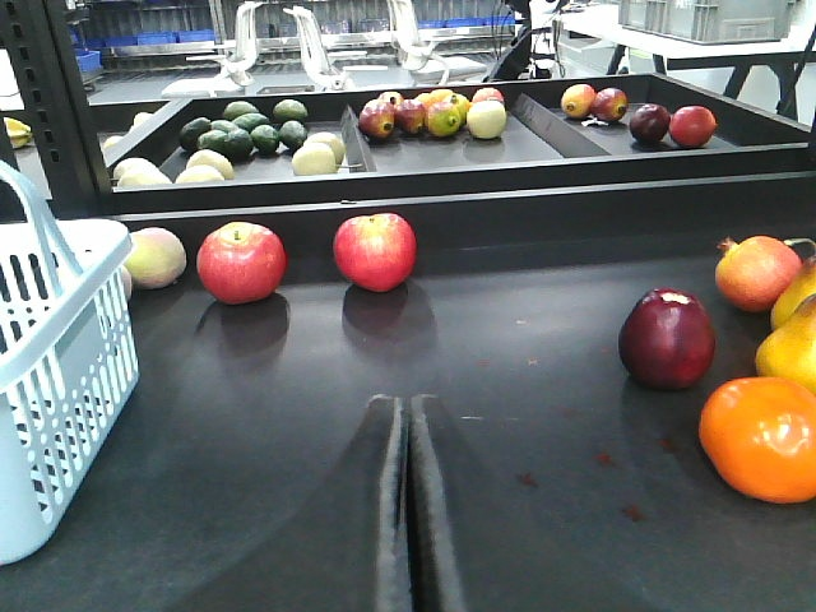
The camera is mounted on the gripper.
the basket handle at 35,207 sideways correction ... 23.6 centimeters to the left
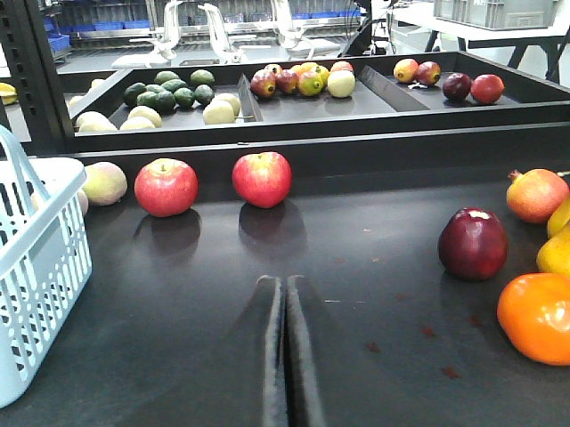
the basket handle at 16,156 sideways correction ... 23.7 centimeters to the left
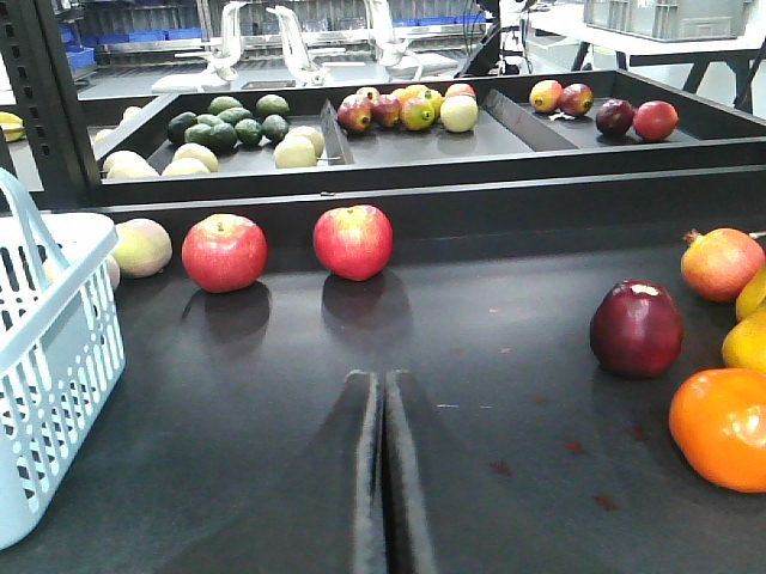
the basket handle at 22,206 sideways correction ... 23.6 centimeters to the left
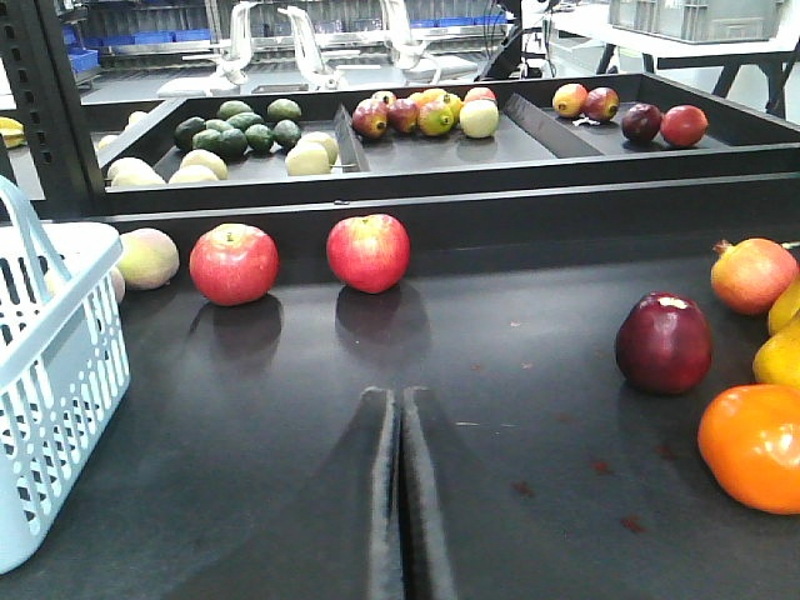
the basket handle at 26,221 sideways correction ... 23.6 centimeters to the left
